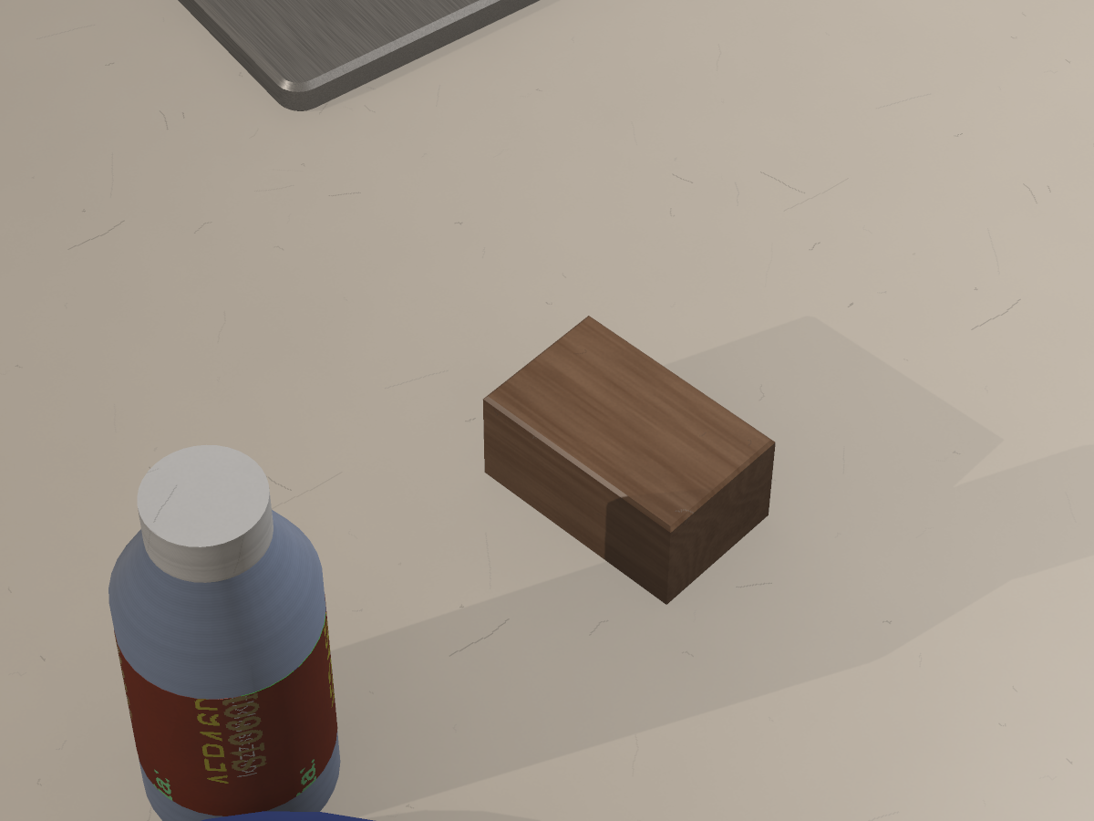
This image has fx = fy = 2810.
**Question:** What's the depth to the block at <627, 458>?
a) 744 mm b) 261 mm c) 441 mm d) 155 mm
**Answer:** a)

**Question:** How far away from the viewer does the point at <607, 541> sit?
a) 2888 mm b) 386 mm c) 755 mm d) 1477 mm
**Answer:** c)

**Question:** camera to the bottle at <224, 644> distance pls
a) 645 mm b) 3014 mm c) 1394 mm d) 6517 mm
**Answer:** a)

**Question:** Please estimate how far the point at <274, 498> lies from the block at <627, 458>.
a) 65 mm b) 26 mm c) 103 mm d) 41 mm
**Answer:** c)

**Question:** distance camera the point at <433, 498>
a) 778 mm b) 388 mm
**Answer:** a)

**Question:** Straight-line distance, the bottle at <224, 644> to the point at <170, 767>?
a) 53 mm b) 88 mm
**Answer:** a)

